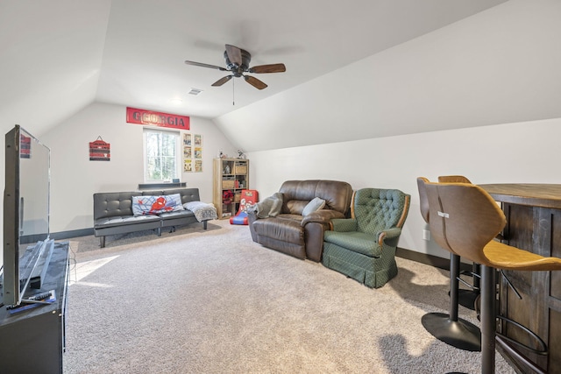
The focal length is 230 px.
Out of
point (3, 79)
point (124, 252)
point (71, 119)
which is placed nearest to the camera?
point (3, 79)

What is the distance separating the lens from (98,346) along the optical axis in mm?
1669

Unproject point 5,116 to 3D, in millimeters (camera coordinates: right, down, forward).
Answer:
(-2757, -712, 2334)

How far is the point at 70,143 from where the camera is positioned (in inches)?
172

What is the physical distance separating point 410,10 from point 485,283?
215cm

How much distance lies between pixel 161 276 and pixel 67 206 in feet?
10.1

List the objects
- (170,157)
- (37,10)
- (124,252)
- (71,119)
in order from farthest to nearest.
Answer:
1. (170,157)
2. (71,119)
3. (124,252)
4. (37,10)

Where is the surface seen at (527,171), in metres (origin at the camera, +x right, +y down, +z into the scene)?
(2.62, -0.17, 2.47)

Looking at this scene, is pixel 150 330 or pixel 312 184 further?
pixel 312 184

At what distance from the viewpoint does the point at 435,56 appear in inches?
96.0

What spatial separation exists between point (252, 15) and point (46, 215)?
2.82 meters

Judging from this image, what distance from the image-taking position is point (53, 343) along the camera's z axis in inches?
49.0

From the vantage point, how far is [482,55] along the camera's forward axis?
2230 millimetres

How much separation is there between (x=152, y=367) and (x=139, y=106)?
499 centimetres

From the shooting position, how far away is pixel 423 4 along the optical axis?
1.90 meters

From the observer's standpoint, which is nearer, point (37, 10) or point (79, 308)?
point (37, 10)

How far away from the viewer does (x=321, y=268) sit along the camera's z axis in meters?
3.03

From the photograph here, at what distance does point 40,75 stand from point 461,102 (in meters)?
4.48

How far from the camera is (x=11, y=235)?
46.6 inches

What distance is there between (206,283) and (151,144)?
4054 millimetres

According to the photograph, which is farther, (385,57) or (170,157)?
(170,157)

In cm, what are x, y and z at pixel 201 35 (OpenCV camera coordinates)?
(-83, -158, 242)

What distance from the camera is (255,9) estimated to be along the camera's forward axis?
2.03 metres
